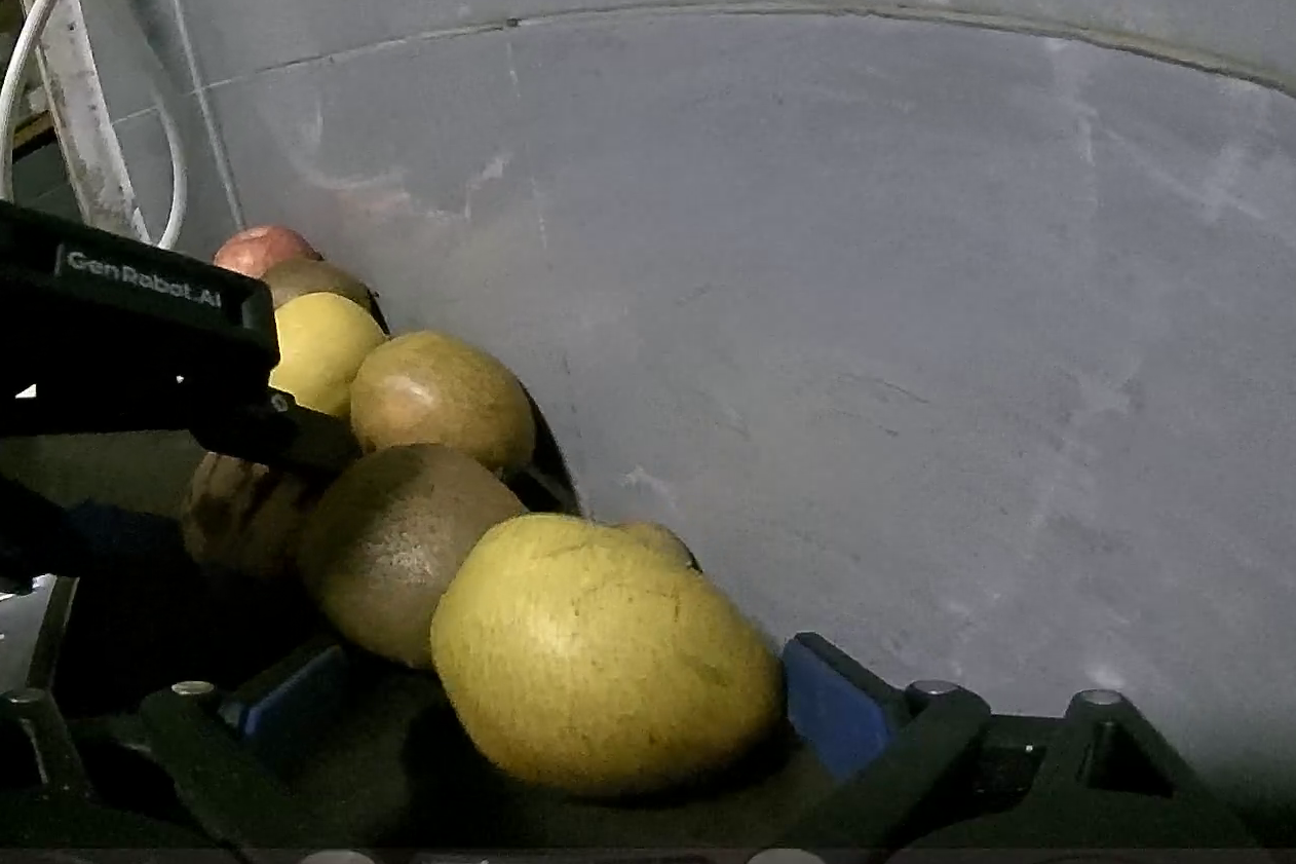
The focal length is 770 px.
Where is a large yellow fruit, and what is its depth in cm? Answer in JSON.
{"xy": [597, 666], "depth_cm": 12.1}
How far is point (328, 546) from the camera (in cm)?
17.9
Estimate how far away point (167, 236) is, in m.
0.582
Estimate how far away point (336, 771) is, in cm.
15.6
